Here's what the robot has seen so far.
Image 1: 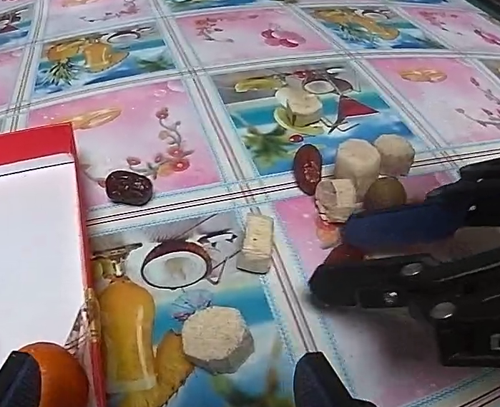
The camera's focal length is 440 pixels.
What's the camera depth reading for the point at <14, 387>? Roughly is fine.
84 millimeters

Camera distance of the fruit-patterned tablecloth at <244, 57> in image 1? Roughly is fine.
369 millimeters

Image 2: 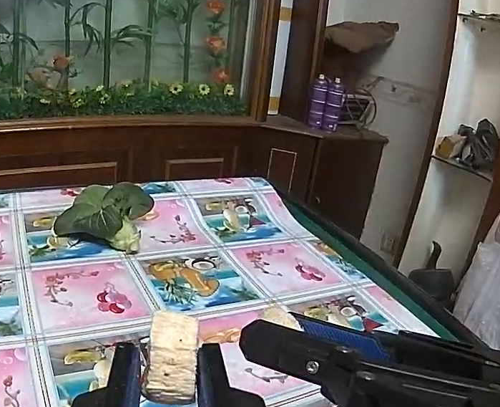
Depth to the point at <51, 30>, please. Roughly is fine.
1262 millimeters

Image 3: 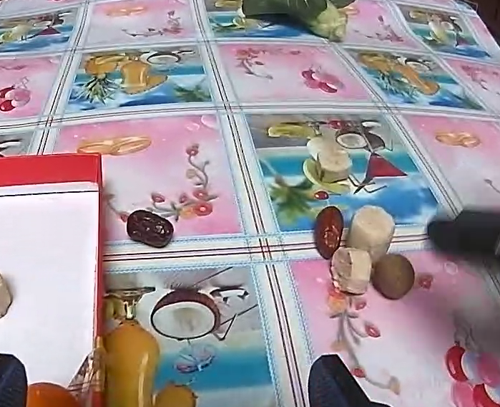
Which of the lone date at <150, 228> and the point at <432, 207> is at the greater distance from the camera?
the point at <432, 207>

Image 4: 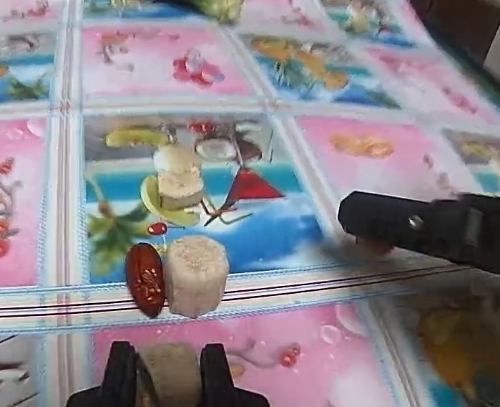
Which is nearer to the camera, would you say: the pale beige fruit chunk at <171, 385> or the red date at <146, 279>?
the pale beige fruit chunk

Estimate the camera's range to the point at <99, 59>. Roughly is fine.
319 millimeters

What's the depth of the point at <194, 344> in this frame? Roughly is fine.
171 millimeters

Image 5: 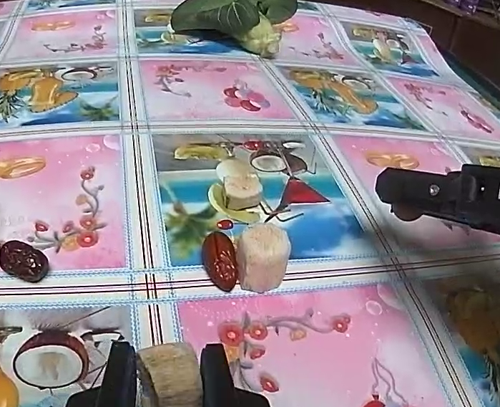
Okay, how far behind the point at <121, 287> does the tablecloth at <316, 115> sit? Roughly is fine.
175 millimeters

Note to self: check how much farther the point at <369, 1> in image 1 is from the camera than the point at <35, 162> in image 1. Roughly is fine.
271 millimeters

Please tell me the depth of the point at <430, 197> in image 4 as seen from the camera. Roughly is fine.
286 millimeters

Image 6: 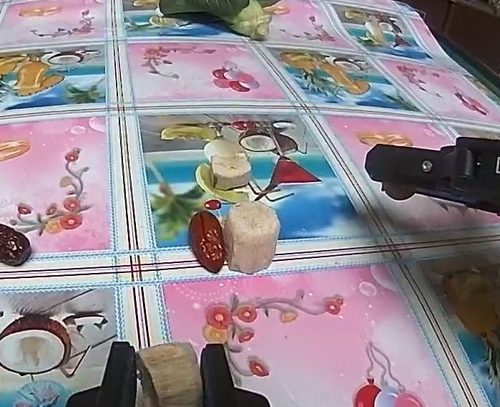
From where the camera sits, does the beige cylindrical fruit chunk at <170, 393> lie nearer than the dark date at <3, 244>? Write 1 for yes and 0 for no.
1

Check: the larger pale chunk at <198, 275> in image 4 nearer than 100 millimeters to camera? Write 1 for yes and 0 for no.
0

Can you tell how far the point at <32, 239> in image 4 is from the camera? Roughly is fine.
187 millimeters

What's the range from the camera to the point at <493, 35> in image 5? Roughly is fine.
1391 millimeters

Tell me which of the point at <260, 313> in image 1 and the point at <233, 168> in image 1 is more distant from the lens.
the point at <233, 168> in image 1

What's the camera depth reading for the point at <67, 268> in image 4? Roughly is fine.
182 millimeters

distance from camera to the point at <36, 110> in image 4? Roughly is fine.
256 millimeters

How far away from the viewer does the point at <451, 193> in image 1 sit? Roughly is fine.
182 millimeters

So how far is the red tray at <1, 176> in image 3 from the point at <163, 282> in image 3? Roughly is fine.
125 millimeters

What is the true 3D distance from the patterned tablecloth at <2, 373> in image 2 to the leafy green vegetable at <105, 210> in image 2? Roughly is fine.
284 millimeters

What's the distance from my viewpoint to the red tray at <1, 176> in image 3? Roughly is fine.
240 millimeters

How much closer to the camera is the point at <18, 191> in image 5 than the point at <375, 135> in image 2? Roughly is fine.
1616 millimeters

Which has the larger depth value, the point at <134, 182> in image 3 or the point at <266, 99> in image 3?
the point at <266, 99> in image 3

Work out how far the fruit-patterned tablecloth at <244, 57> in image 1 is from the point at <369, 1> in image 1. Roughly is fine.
259 millimeters

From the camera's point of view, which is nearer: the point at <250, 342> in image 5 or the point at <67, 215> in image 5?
the point at <250, 342> in image 5

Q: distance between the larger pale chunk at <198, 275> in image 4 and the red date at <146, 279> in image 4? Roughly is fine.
23 millimeters

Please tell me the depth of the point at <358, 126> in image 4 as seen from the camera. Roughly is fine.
325 millimeters

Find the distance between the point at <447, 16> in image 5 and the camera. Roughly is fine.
1351 millimeters

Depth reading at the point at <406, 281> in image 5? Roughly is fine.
243 millimeters

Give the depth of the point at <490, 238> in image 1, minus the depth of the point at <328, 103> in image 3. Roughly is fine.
-147 millimeters

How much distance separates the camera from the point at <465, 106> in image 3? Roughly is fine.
412 millimeters

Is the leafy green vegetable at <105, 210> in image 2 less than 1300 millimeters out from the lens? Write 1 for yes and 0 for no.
1

